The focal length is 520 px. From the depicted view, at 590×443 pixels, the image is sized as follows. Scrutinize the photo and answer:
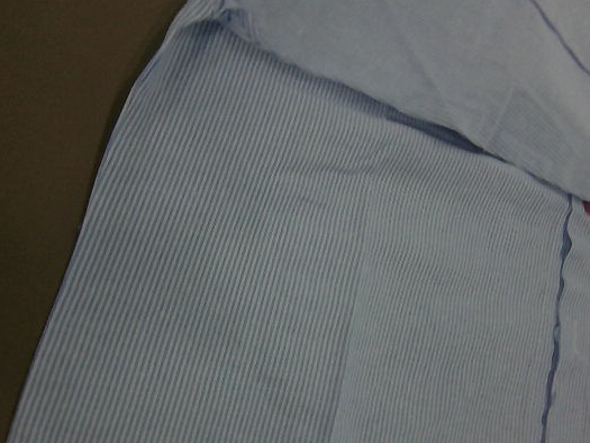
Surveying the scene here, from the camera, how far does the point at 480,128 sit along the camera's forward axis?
0.305 meters

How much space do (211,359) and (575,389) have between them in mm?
209

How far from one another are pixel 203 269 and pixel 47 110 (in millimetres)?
96

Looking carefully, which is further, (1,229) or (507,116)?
(507,116)

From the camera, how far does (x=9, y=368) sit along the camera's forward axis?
20.4cm

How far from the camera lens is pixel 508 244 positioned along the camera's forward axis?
304 mm

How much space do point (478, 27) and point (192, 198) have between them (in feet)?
0.685

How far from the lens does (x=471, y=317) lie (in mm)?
284

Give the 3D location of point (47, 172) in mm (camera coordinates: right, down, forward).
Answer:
(-104, -21, 225)

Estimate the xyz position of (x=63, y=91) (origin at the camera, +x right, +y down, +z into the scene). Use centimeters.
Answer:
(-10.1, -5.7, 23.4)

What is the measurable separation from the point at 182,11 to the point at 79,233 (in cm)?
11.9

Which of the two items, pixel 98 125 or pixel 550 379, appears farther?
pixel 550 379

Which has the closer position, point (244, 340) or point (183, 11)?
point (244, 340)

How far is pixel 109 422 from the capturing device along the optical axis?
0.212 meters

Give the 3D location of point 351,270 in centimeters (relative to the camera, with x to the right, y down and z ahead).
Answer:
(2.8, 2.5, 26.3)

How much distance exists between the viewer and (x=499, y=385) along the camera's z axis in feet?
0.903

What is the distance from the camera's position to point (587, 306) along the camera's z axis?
315 millimetres

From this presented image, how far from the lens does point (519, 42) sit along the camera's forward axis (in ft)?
1.094

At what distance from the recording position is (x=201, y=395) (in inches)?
8.93

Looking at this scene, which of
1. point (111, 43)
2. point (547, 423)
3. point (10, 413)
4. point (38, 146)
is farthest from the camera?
point (547, 423)

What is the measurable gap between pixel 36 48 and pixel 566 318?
0.315 metres

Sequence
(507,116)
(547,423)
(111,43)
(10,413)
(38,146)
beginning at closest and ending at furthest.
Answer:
(10,413)
(38,146)
(111,43)
(547,423)
(507,116)

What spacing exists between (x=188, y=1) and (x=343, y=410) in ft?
0.698
